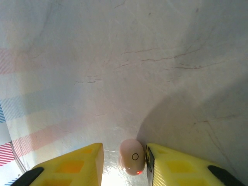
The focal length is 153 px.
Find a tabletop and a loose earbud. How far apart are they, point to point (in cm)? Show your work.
Tabletop: pixel (116, 58), depth: about 9.3 cm
Loose earbud: pixel (132, 157), depth: about 8.8 cm
Difference across the image: about 5.9 cm
Depth difference = 9.3 - 8.8 = 0.5 cm
Distance = sqrt(difference across the image^2 + depth difference^2) = sqrt(5.9^2 + 0.5^2) = 5.9 cm
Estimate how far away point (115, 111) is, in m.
0.106
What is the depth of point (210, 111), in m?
0.064
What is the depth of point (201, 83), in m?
0.063
